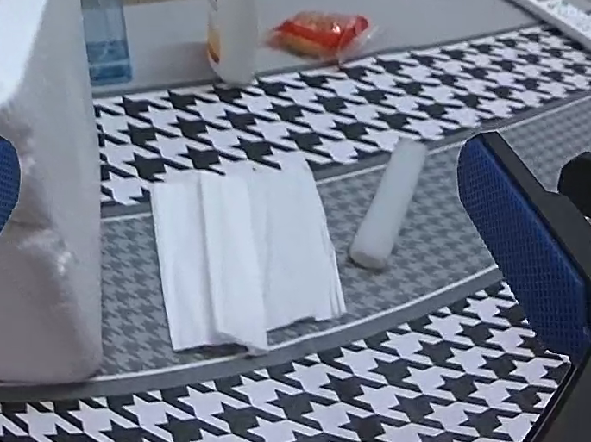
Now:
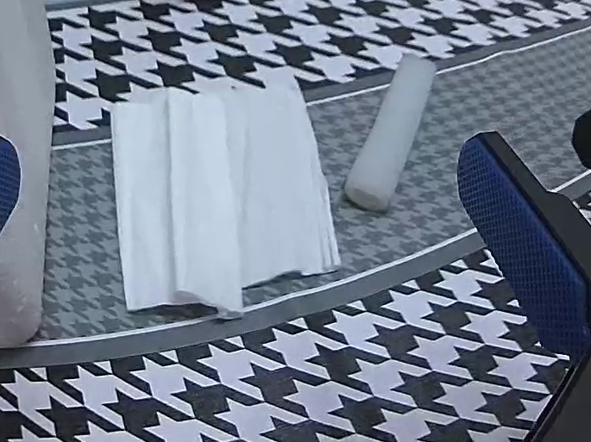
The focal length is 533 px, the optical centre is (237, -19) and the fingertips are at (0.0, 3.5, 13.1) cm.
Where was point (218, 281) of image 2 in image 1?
[248, 325]
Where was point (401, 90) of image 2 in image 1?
[397, 169]
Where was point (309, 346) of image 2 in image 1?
[322, 376]
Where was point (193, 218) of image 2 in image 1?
[225, 277]
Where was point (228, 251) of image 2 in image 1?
[255, 302]
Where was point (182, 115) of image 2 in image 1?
[212, 192]
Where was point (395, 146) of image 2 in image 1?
[391, 216]
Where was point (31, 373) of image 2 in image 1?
[93, 402]
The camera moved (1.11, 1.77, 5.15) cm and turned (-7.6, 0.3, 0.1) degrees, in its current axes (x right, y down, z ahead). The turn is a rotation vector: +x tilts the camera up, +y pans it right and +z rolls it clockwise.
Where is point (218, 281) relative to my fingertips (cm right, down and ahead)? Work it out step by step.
Match in image 1: (248, 325)
Lens distortion: too large to triangulate
Estimated depth: about 17.4 cm
Right of the camera: about -0.7 cm
Down from the camera: about 11.1 cm
From the fingertips = (right, down, depth) - fingertips = (-0.7, 11.1, 17.4) - (0.0, 3.5, 13.1) = (-0.7, 7.6, 4.3) cm
Between the fingers? no
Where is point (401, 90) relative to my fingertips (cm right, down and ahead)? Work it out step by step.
Match in image 1: (397, 169)
Lens distortion: too large to triangulate
Estimated depth: about 26.9 cm
Right of the camera: about 8.7 cm
Down from the camera: about 5.8 cm
From the fingertips = (right, down, depth) - fingertips = (8.7, 5.8, 26.9) - (0.0, 3.5, 13.1) = (8.7, 2.3, 13.8) cm
Between the fingers? no
